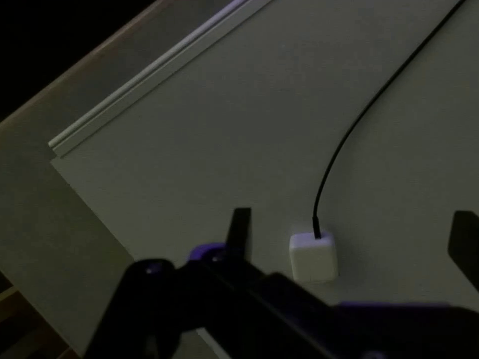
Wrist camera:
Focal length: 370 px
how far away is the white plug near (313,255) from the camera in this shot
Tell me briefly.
Seen from the camera, the white plug near (313,255) lies at a depth of 13.9 inches.
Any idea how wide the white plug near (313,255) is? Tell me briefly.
Edge to edge, the white plug near (313,255) spans 1.7 inches.
